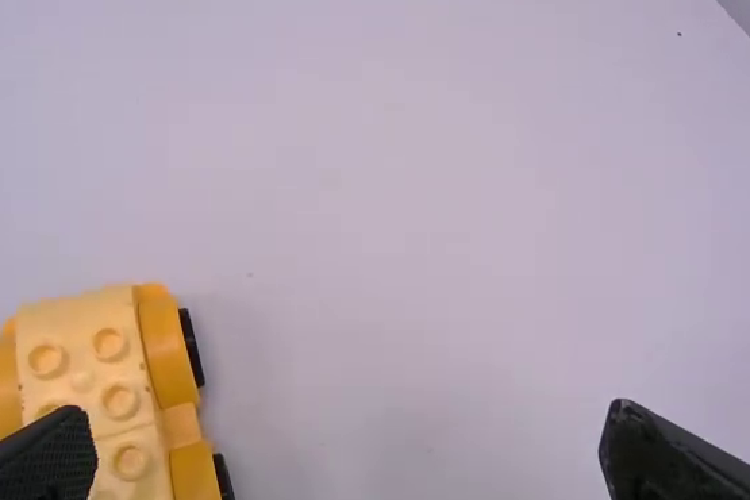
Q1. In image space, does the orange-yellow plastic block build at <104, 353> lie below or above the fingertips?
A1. above

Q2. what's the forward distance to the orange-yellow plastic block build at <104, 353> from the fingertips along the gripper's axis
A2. 1.8 in

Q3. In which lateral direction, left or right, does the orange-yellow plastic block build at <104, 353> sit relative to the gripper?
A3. left

